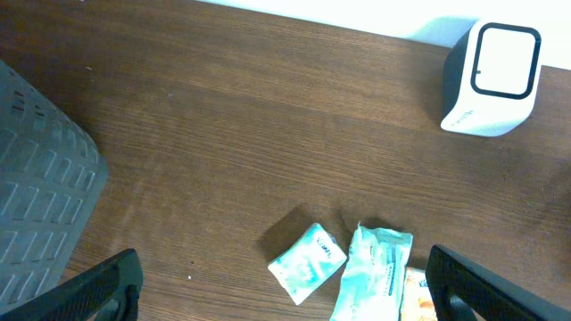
Measured from the fingertips in the gripper frame, the packet @ (x=304, y=267) lies 21 mm to the right, 171 mm down and 162 mm forward.
